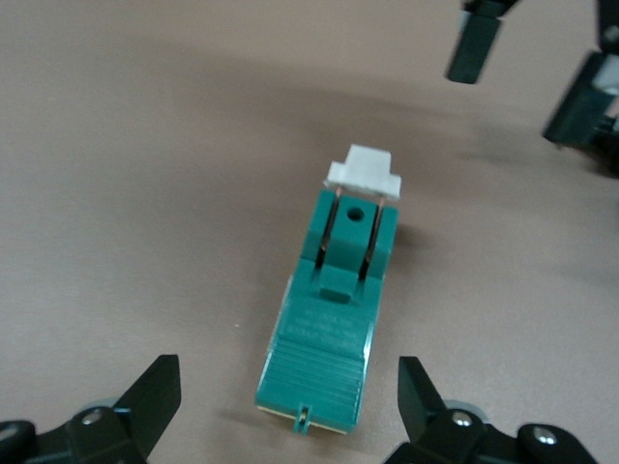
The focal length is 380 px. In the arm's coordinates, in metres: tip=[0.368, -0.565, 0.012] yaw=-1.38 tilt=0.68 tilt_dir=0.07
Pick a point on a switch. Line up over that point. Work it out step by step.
Switch: at (334, 324)
Where the gripper would land: (288, 377)
Error right in the picture ≈ 0.019 m
Error up in the picture ≈ 0.022 m
Picture right, in the arm's axes = (cos(yaw), sin(yaw)) = (cos(-1.38), sin(-1.38)) = (0.190, -0.982)
Picture up, in the arm's axes = (-sin(yaw), cos(yaw)) = (0.982, 0.190)
Move = error right * picture right + error up * picture up = 0.019 * (0.190, -0.982) + 0.022 * (0.982, 0.190) = (0.025, -0.014) m
Goal = tip + move = (0.368, -0.565) + (0.025, -0.014) = (0.393, -0.579) m
Length of the move = sqrt(0.025^2 + (-0.014)^2) = 0.029 m
Lined up already (within 0.02 m)? 0.029 >= 0.02, so no
